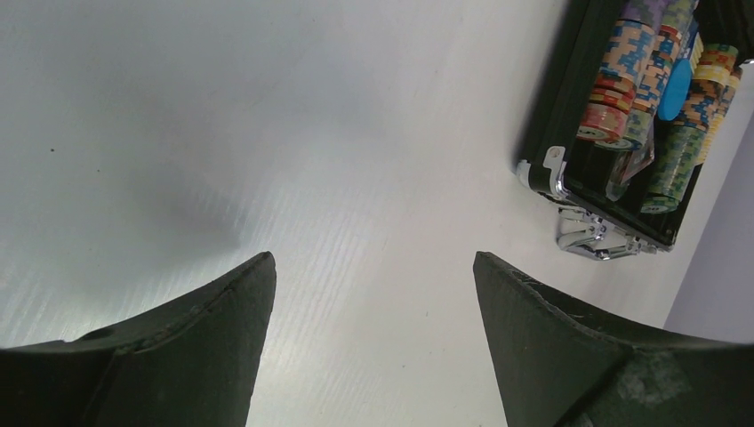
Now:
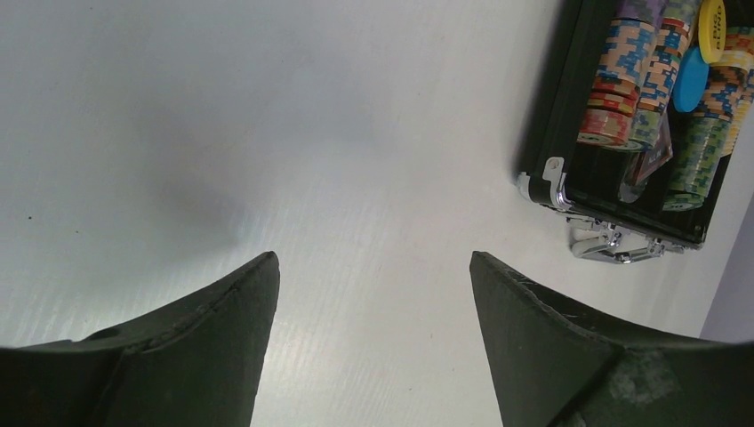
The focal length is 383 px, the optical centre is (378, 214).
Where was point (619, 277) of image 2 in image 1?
[596, 274]
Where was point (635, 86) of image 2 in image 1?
[633, 85]
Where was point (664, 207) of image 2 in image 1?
[642, 209]
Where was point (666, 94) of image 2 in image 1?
[657, 97]
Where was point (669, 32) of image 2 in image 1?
[665, 38]
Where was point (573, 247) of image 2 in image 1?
[559, 240]
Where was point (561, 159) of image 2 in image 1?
[562, 148]
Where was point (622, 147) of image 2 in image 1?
[613, 145]
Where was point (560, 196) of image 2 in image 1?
[559, 184]
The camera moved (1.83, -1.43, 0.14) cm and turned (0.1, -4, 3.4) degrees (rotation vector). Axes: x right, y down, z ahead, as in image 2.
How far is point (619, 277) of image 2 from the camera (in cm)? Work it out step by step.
Match in image 1: (596, 274)
Lens distortion: small
Corrected for the turn = (596, 274) rotated by (-0.1, 4, -3.4) degrees = (636, 263)
Parallax in x = 636 - 619 = 17 px
Pixels from centre = 636 - 378 = 258 px
Depth = (focal length * move right - pixels from centre * move ahead) / parallax = (383 * 1.83 - 258 * 0.14) / 17 = (700.89 - 36.12) / 17 = 664.77 / 17 = 39.1 cm
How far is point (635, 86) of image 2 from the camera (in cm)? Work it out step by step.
Match in image 1: (633, 85)
Lens distortion: small
Corrected for the turn = (633, 85) rotated by (-0.1, 4, -3.4) degrees = (665, 63)
Parallax in x = 665 - 635 = 30 px
Pixels from centre = 665 - 378 = 287 px
Depth = (focal length * move right - pixels from centre * move ahead) / parallax = (383 * 1.83 - 287 * 0.14) / 30 = (700.89 - 40.18) / 30 = 660.71 / 30 = 22.0 cm
